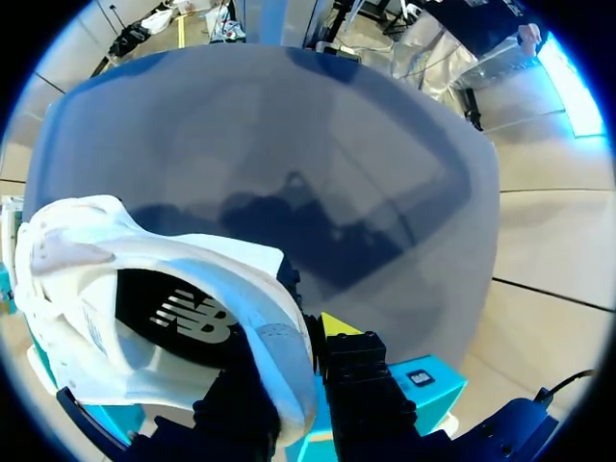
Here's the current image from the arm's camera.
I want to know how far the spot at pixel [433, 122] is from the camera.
35.0 centimeters
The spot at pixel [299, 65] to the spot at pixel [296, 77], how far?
3.5 centimeters
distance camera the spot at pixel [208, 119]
26.7 centimeters
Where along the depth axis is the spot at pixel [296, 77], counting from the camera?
28.9 centimeters
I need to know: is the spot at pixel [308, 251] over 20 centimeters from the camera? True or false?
true
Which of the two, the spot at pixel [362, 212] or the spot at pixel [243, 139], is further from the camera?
the spot at pixel [362, 212]
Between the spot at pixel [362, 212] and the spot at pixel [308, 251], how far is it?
11.0 centimeters
